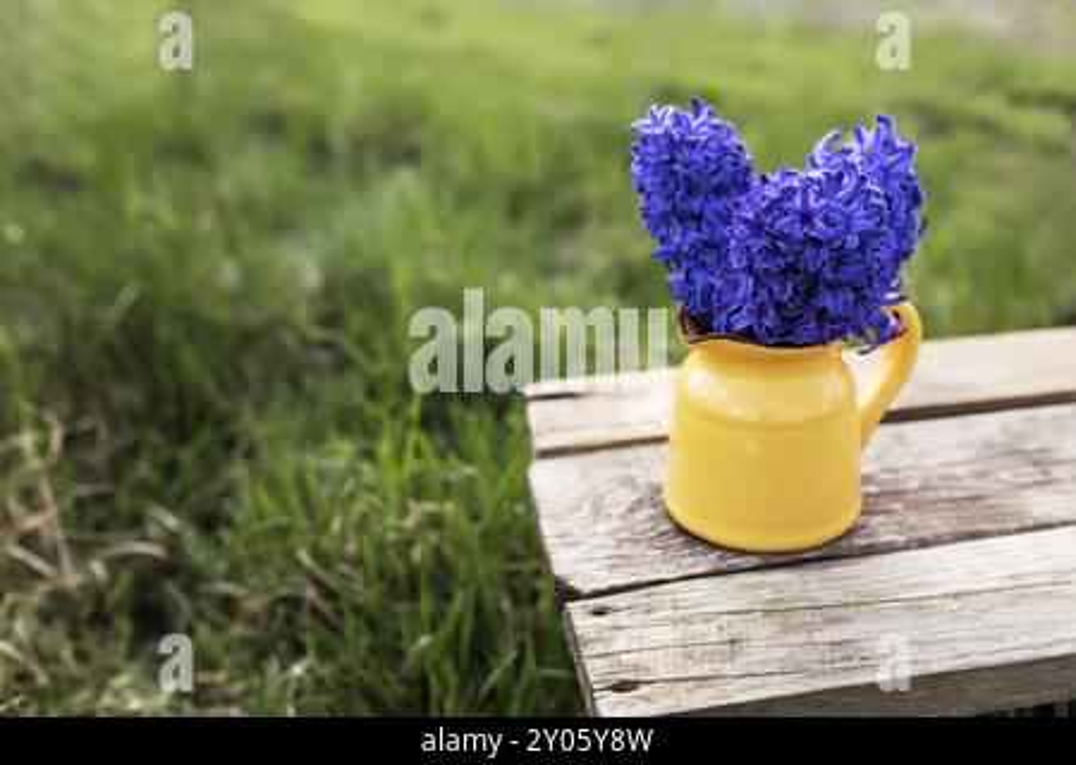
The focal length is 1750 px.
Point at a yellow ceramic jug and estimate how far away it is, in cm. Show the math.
Location: (775, 438)
Edge pixels: (675, 519), (919, 321)
Size in pixels = sqrt((919 - 675)^2 + (519 - 321)^2) = 314 px
True size: about 16.1 cm
Depth = focal length * true size / size in pixels = 1750 * 16.1 / 314 = 89.7 cm
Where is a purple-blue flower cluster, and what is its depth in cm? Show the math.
Location: (778, 228)
Edge pixels: (634, 182), (900, 266)
Size in pixels = sqrt((900 - 634)^2 + (266 - 182)^2) = 279 px
True size: about 13.5 cm
Depth = focal length * true size / size in pixels = 1750 * 13.5 / 279 = 84.7 cm
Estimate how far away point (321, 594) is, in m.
1.196
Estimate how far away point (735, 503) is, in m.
0.903
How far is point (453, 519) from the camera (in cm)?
116.6
